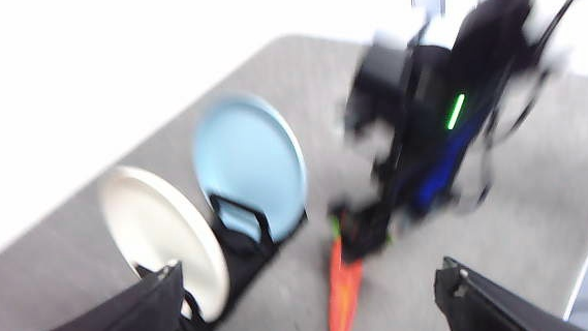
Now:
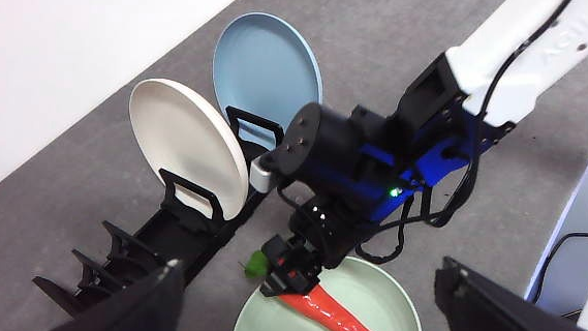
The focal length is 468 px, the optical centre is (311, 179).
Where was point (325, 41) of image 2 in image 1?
[311, 118]
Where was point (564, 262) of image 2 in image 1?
out of view
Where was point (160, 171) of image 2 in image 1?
[134, 263]
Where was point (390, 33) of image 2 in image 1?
hidden
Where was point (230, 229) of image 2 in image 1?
[209, 325]
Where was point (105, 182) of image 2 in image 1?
[81, 273]
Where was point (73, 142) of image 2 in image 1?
[53, 230]
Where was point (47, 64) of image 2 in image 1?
[27, 152]
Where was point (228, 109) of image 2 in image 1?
[209, 192]
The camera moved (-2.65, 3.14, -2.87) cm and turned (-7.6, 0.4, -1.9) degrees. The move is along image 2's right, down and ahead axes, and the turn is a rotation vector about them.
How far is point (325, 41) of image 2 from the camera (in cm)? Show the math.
Same point in image 1: (311, 118)
Lens distortion: small
Corrected for the turn = (311, 118) rotated by (7.6, -0.4, 1.9) degrees = (311, 53)
Disparity in x = 311 - 325 = -14 px
Pixels from centre = 311 - 311 = 0 px
Depth = (focal length * move right - pixels from centre * move ahead) / disparity = (468 * (-2.65) - 0 * (-2.87)) / (-14) = (-1240.2 - 0) / (-14) = -1240.2 / (-14) = 88.6 cm
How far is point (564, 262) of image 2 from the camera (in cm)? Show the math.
Same point in image 1: out of view, so can't triangulate
Estimated depth ≈ 133.9 cm
